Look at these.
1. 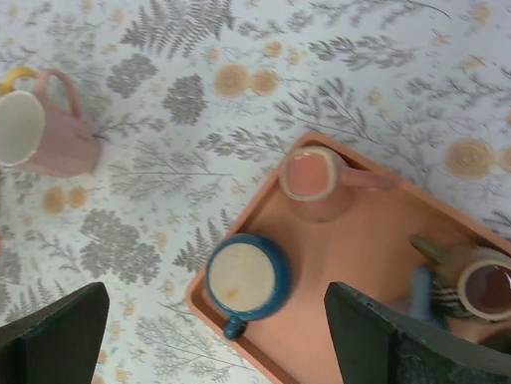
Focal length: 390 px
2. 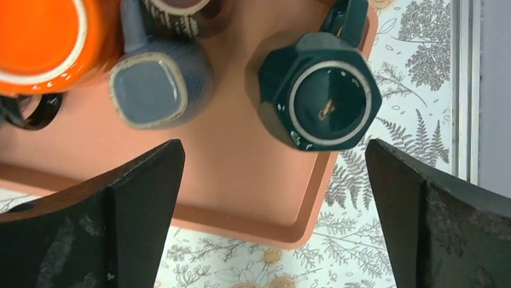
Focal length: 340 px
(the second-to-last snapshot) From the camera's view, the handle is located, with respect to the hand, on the left.
